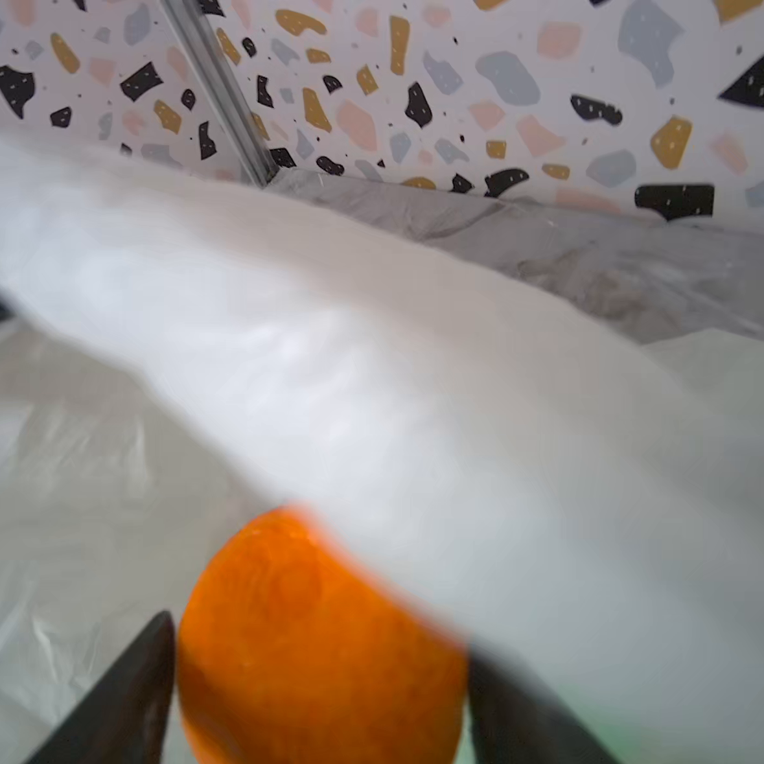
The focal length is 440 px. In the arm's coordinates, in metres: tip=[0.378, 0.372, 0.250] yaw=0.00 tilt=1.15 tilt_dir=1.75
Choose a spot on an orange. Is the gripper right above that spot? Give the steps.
Orange: pixel (312, 687)
Where the gripper would land: (323, 634)
Error right in the image: about 0.007 m (measured in the arm's xy plane; from this camera angle, the point appears left of the landing spot)
Error up in the image: about -0.011 m
Image right, in the arm's axes = (cos(yaw), sin(yaw)) = (cos(0.00), sin(0.00)) = (1.000, 0.000)
Image up, in the arm's axes = (-sin(yaw), cos(yaw)) = (0.000, 1.000)
Move = error right * image right + error up * image up = 0.007 * (1.000, 0.000) + (-0.011) * (0.000, 1.000) = (0.007, -0.011) m
Target = tip + move = (0.378, 0.372) + (0.007, -0.011) = (0.385, 0.361) m
Length of the move = sqrt(0.007^2 + (-0.011)^2) = 0.013 m
Lined up (within 0.02 m)? 0.013 < 0.02, so yes
